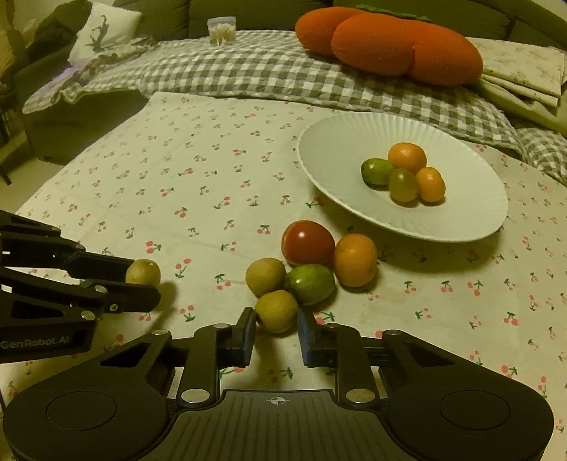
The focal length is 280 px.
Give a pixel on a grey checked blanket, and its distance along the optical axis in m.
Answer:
(240, 68), 0.433 m

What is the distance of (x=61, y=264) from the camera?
0.133 metres

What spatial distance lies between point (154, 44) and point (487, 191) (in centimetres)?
110.6

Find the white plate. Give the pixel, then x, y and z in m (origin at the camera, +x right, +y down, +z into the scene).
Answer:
(338, 144), at (0.057, -0.090, 0.281)

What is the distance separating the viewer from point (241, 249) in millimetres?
215

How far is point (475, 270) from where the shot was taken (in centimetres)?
19.5

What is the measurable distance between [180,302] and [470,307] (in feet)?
0.703

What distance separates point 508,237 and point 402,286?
0.153 meters

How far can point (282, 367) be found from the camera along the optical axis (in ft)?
0.499

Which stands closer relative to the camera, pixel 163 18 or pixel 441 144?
pixel 441 144

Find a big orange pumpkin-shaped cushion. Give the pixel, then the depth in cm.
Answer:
[387, 46], 32.7 cm

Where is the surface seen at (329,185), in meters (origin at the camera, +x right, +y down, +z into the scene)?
(0.037, -0.036, 0.220)

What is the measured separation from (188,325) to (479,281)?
226mm

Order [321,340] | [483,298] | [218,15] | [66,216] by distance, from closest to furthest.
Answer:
[321,340] < [483,298] < [66,216] < [218,15]

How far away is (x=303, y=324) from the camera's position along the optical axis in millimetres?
112

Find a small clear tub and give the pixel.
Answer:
(222,29)

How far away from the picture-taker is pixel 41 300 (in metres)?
0.083

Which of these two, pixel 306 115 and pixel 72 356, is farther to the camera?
pixel 306 115

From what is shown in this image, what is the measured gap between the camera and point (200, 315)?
6.95 inches

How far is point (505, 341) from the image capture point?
0.489 ft

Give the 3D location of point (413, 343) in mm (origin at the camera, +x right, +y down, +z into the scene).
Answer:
(43, 36, 79)
